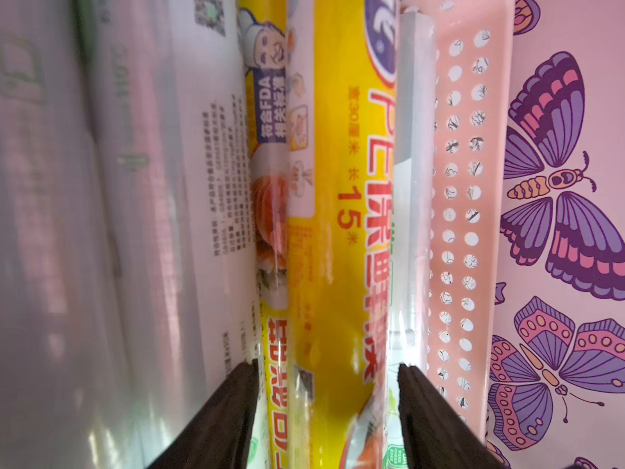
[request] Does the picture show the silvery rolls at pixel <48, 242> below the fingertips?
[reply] no
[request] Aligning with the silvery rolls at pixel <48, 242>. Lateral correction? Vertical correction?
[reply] left by 2.6 inches, up by 2.3 inches
